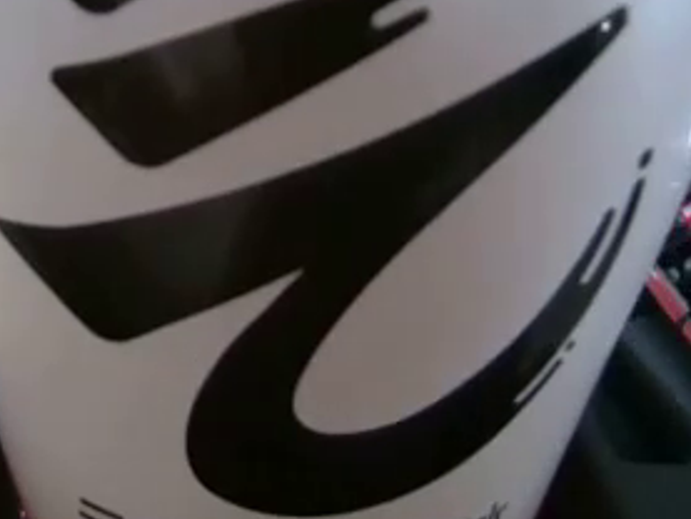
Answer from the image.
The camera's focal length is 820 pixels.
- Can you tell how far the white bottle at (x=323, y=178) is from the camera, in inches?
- roughly 2.2 inches
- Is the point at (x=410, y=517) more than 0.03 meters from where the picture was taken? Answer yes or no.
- yes
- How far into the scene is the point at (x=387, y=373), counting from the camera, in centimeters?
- roughly 6.6 centimeters
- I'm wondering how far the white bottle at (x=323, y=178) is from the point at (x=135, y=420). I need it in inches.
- roughly 1.1 inches
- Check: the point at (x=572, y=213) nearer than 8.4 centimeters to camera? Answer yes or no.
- yes
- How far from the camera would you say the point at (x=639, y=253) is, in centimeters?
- roughly 7.2 centimeters
